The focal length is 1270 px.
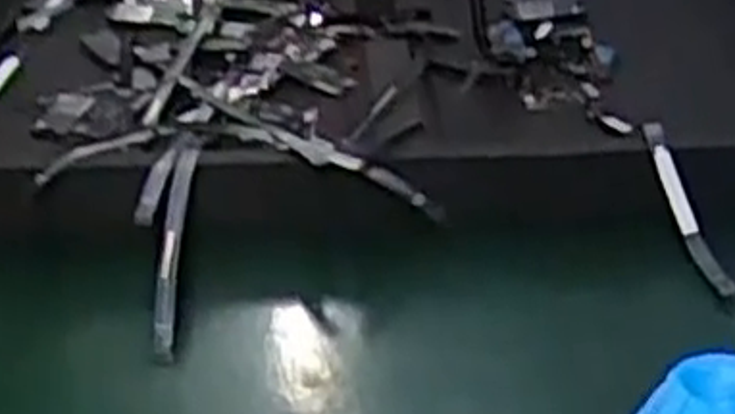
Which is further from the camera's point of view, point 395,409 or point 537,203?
point 537,203

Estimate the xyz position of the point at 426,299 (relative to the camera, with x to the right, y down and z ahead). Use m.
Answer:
(0.023, 0.036, 0.497)

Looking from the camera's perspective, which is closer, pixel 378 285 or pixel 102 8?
pixel 378 285

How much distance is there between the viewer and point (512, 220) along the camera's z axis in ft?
1.668

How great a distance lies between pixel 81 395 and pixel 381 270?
12.5 centimetres

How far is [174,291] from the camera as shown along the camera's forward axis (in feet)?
1.552

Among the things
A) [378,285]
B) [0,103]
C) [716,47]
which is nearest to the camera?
[378,285]

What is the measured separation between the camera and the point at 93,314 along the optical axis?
474 millimetres

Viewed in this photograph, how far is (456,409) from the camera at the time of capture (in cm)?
44.0

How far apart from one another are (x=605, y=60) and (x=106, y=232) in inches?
10.75

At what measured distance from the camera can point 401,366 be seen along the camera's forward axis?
0.463 m

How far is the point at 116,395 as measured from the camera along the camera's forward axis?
0.447m

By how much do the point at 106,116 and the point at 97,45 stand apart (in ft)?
0.320

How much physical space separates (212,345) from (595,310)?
15.1 cm

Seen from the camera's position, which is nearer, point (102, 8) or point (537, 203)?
point (537, 203)

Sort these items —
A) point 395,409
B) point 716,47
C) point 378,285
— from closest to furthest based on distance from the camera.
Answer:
point 395,409
point 378,285
point 716,47

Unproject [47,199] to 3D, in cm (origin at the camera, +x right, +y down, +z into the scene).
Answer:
(-12.5, -0.3, 50.3)

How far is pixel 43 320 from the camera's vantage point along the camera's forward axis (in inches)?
18.67

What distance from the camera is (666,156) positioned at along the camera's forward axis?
51.5 centimetres

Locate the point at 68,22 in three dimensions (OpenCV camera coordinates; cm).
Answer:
(-16.1, -10.0, 70.1)

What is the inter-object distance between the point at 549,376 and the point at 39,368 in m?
0.184

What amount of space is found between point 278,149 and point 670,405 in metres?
0.259

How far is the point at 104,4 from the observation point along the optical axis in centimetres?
72.1
